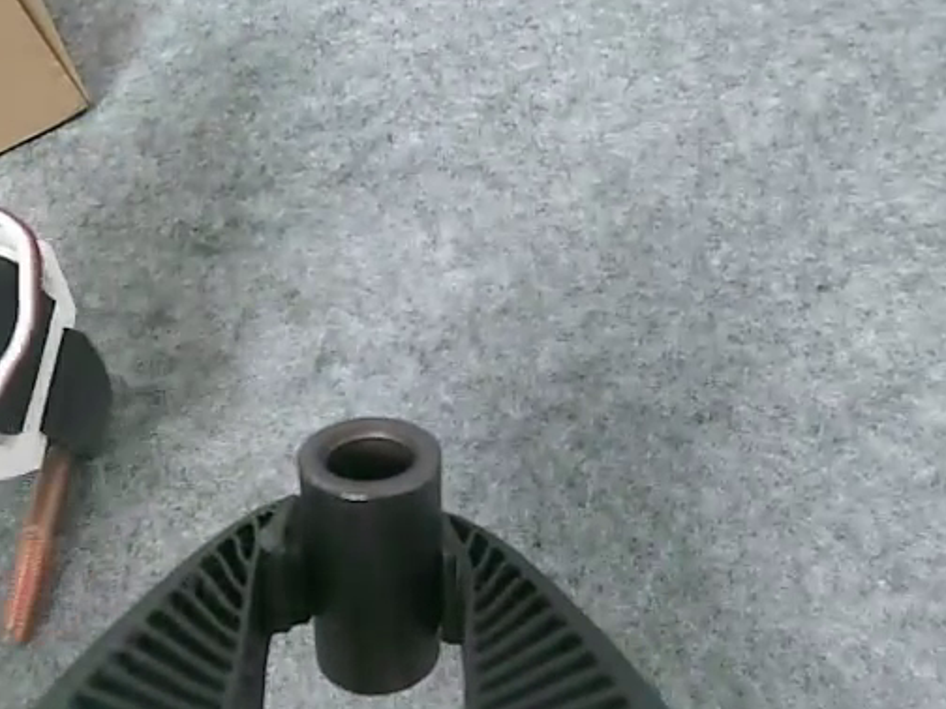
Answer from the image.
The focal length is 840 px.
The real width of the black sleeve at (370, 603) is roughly 0.019 metres.
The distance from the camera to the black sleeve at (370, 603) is 0.112 metres.
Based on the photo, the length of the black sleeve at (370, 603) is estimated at 0.041 metres.
